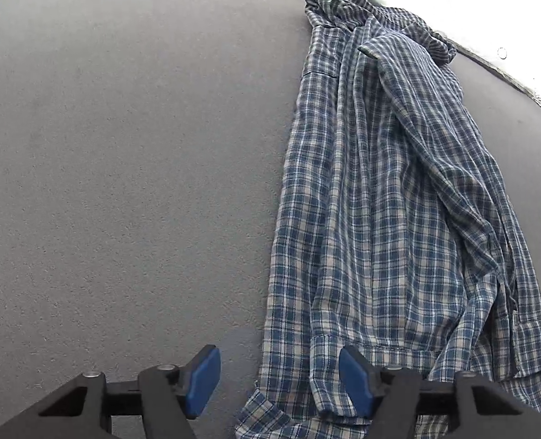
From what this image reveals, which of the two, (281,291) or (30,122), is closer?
(281,291)

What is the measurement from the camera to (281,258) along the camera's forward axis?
0.181 meters

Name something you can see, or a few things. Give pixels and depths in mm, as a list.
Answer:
- table [98,170]: 195 mm
- plaid shirt [385,215]: 208 mm

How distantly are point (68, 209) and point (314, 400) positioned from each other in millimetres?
173

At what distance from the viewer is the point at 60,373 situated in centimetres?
12.8

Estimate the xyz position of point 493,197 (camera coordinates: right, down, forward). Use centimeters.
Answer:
(18.6, -2.6, 24.1)

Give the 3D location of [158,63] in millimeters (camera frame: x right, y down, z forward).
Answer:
(-99, -143, 270)

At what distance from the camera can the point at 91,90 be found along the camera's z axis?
236 millimetres

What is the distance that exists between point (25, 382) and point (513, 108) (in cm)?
71.5

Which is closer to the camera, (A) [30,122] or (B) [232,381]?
(B) [232,381]

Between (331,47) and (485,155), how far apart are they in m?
0.192

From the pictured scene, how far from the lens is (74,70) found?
247 mm

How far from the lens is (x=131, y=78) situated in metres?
0.251

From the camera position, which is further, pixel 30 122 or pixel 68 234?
pixel 30 122

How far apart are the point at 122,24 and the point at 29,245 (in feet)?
0.905

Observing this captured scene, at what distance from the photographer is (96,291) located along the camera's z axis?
15.6 cm

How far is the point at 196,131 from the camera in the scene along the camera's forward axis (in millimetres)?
230

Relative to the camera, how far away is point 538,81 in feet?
1.802
